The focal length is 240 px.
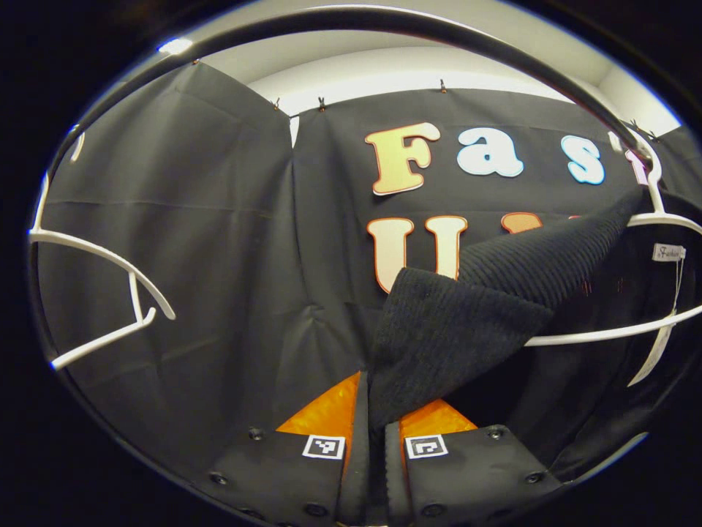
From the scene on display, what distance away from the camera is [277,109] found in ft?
2.937

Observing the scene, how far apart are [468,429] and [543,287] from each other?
0.079 metres

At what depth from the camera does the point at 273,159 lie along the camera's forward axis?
0.807m

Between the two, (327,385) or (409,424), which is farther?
(327,385)

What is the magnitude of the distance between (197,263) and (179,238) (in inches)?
3.23

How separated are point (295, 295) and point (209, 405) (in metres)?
0.504

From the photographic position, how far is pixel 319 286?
0.828 m

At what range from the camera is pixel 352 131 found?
0.867 metres

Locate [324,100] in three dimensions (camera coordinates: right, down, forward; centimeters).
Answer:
(-17.6, -99.7, 97.1)

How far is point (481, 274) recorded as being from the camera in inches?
3.97

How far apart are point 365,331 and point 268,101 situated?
1.273 meters

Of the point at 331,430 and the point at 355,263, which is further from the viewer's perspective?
the point at 355,263

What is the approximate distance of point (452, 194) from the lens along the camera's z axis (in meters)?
0.689

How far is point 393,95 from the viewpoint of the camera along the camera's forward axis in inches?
31.94

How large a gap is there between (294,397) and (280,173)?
36.57 inches

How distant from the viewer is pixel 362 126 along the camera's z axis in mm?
854

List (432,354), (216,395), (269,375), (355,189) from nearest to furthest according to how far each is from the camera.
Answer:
(432,354)
(216,395)
(269,375)
(355,189)

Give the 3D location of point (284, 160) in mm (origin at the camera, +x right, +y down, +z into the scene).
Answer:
(-291, -487, 870)

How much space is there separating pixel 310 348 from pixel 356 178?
716 mm

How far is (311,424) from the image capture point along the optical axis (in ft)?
0.244

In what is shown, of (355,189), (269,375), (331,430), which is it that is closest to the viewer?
(331,430)

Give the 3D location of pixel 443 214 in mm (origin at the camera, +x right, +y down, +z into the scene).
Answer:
(298, -185, 703)

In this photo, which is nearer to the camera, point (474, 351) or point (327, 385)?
point (474, 351)
